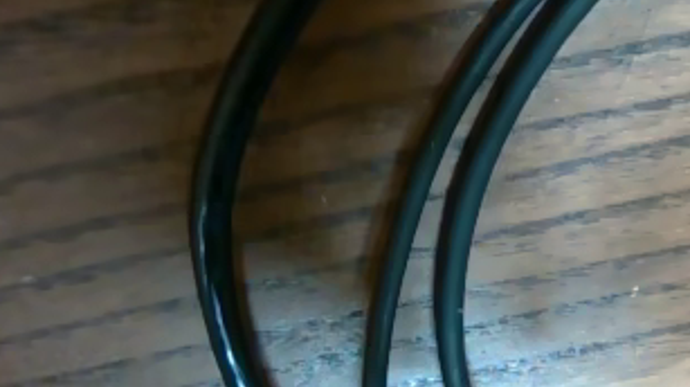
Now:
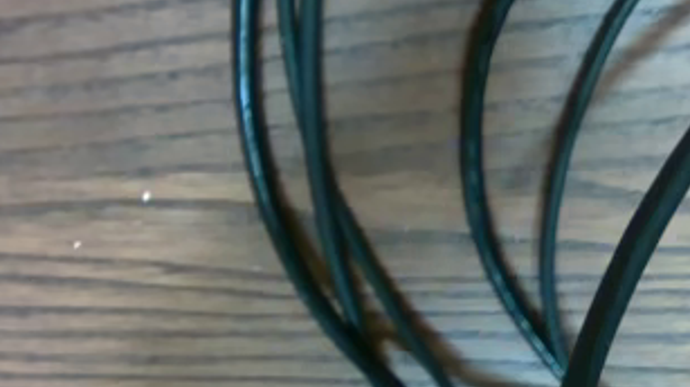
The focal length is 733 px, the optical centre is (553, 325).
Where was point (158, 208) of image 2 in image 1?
out of view
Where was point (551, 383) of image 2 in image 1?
out of view
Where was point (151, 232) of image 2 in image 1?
out of view
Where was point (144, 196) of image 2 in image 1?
out of view
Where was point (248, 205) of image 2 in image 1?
out of view
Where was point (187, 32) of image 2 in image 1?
out of view
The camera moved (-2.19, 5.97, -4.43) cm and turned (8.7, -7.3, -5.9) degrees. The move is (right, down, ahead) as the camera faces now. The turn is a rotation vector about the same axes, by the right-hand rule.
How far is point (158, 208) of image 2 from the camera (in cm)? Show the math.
In image 1: out of view, so can't triangulate
Depth ~ 15.4 cm
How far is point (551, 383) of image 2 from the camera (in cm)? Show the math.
In image 1: out of view, so can't triangulate
Depth ~ 17.5 cm
